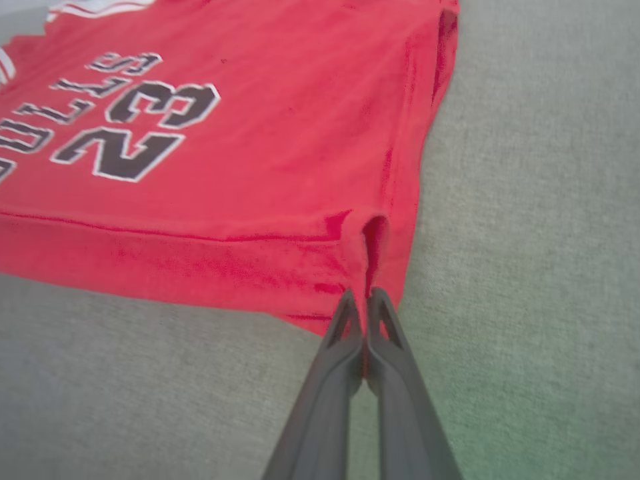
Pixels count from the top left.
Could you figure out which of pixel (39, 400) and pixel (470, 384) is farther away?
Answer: pixel (39, 400)
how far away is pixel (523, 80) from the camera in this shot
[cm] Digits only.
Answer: 18.7
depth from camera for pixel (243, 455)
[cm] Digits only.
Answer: 14.5
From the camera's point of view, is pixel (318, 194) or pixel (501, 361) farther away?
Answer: pixel (318, 194)
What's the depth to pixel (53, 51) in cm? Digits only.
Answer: 31.5
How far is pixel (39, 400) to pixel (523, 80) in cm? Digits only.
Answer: 33.0
